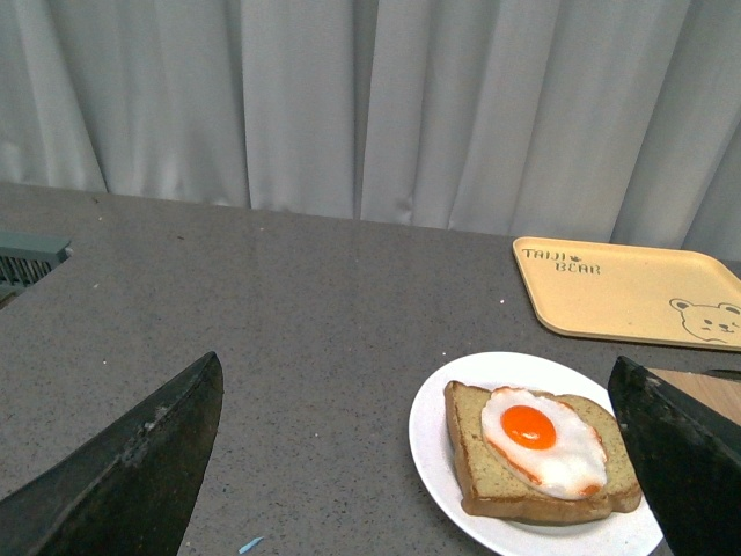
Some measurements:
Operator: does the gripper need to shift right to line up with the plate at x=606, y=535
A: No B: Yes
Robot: B
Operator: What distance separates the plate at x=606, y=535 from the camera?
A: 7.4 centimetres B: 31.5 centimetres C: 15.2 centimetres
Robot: B
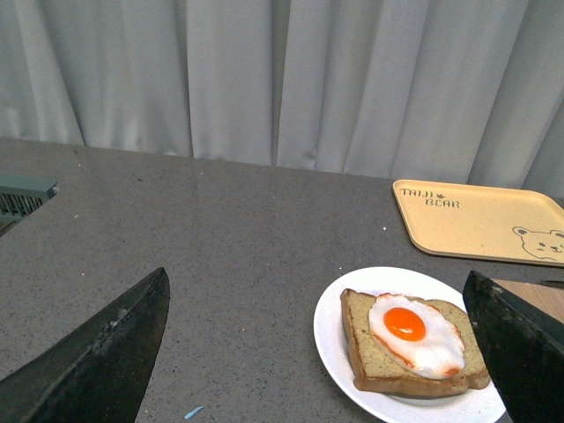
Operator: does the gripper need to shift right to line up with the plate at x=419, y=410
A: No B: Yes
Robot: B
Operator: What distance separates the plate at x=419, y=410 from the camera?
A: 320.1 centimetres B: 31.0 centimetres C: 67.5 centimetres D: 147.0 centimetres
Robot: B
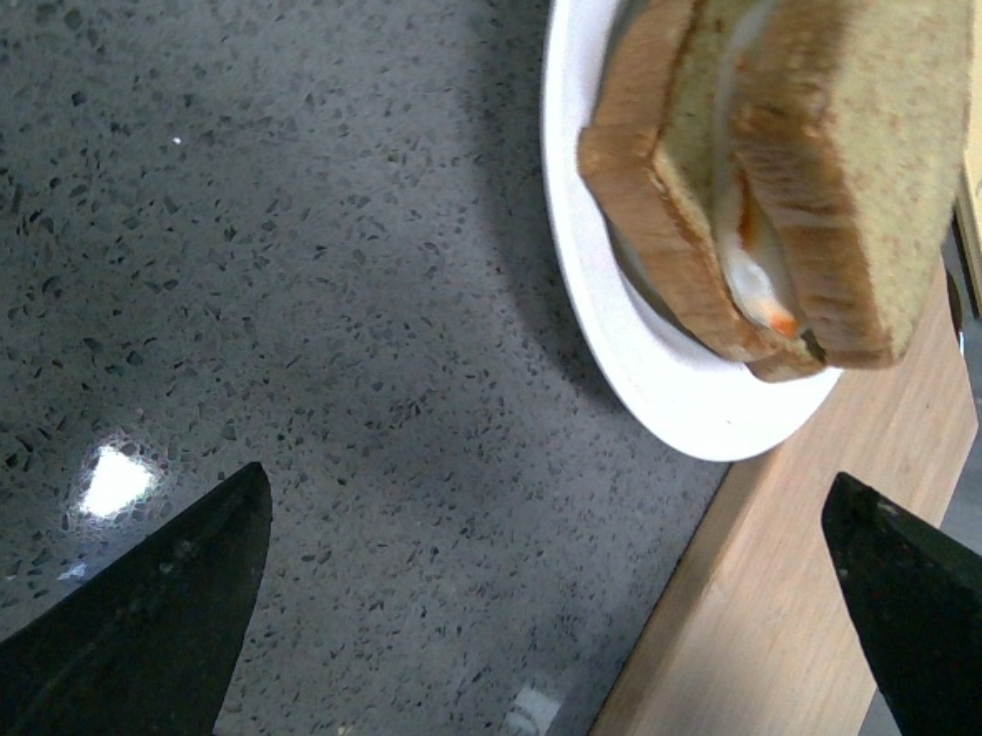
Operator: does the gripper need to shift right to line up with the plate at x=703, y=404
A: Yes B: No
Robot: A
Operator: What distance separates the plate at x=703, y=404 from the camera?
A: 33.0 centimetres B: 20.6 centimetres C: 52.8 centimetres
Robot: B
